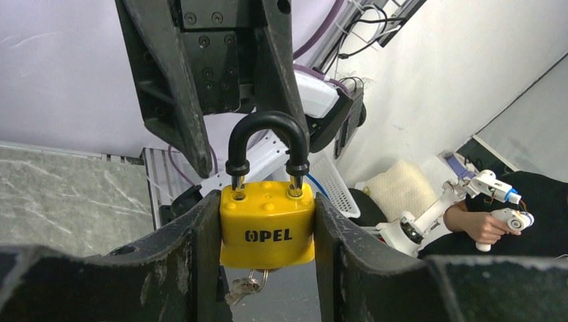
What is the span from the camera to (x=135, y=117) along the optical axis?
66.9 cm

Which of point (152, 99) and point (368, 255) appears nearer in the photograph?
point (368, 255)

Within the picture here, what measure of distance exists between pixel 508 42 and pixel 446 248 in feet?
4.037

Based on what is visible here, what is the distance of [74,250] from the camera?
1.558 feet

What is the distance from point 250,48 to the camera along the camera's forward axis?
7.07 inches

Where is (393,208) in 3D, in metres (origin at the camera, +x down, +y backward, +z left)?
(0.262, -1.589, -0.603)

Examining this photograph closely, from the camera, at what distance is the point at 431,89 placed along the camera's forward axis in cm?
146.7

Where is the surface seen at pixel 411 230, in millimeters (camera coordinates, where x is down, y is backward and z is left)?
(243, -1005, -443)

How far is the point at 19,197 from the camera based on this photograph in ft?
1.605

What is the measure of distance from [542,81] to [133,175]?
2656 millimetres

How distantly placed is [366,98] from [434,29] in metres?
0.363

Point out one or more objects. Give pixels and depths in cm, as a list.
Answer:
- padlock (266, 232): 12.4 cm

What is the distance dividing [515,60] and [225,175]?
76.11 inches

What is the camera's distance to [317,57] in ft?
2.348

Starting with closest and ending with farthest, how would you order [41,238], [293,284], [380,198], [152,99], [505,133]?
[152,99], [41,238], [293,284], [380,198], [505,133]

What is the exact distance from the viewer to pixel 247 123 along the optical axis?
11.5 centimetres

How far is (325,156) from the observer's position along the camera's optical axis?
109.0 centimetres

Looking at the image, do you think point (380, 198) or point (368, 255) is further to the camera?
point (380, 198)
